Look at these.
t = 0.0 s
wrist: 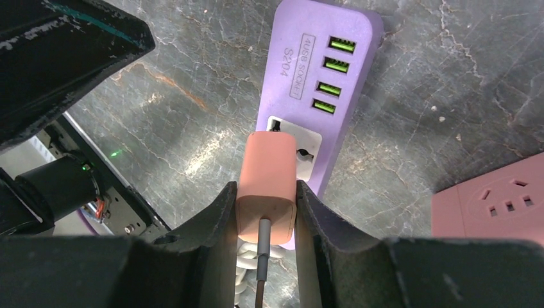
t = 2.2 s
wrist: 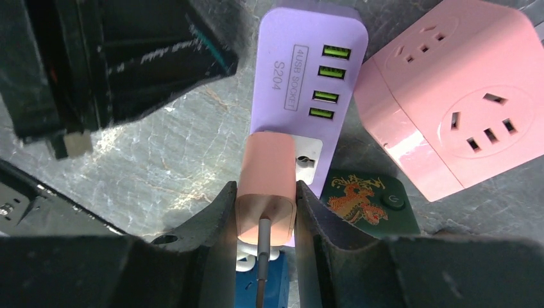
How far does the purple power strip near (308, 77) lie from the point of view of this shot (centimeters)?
13.2 cm.

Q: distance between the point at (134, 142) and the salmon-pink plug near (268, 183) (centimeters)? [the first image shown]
21.7 cm.

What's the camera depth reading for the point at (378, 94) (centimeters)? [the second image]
11.3 cm.

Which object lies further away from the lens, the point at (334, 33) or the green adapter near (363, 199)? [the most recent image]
The green adapter near (363, 199).

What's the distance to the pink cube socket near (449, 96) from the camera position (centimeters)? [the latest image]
9.9 cm.

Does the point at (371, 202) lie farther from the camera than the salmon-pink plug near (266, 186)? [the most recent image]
Yes.

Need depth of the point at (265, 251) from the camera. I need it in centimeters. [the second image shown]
11.6 cm.

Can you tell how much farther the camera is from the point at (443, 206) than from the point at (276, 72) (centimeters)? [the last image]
7.2 cm.

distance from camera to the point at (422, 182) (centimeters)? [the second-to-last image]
16.8 cm.

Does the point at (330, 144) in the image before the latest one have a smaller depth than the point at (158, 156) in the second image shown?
Yes.

